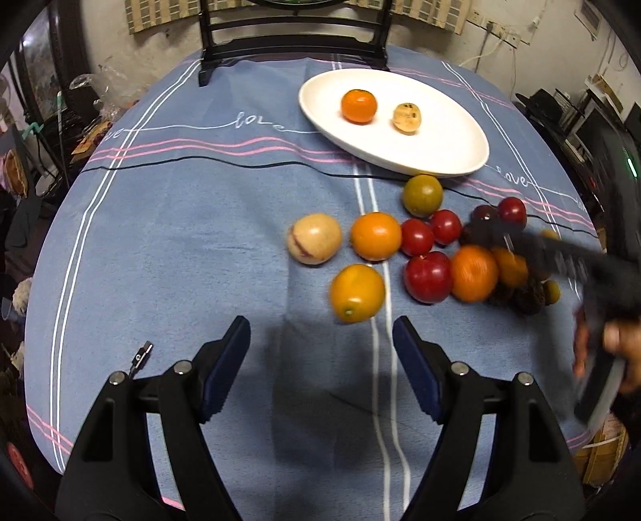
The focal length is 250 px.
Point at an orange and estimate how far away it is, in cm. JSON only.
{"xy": [375, 234], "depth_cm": 17.3}
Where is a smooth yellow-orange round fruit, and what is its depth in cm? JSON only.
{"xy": [357, 291], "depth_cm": 14.9}
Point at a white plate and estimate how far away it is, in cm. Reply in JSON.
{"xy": [448, 143], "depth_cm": 27.3}
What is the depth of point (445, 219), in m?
0.194
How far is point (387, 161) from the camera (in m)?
0.204
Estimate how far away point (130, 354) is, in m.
0.139
